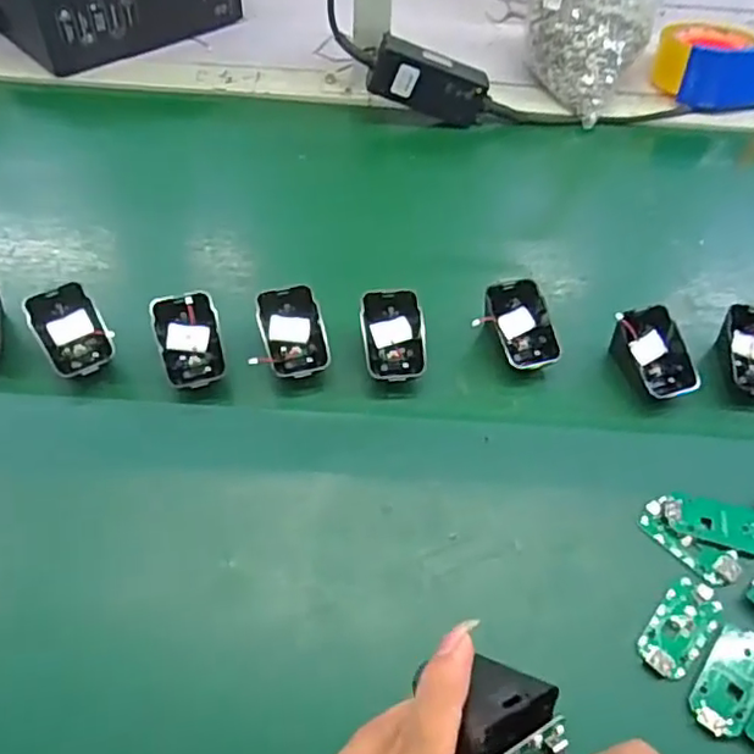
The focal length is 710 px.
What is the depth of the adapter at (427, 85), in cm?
69.7
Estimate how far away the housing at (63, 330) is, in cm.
51.1
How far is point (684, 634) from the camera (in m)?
0.41
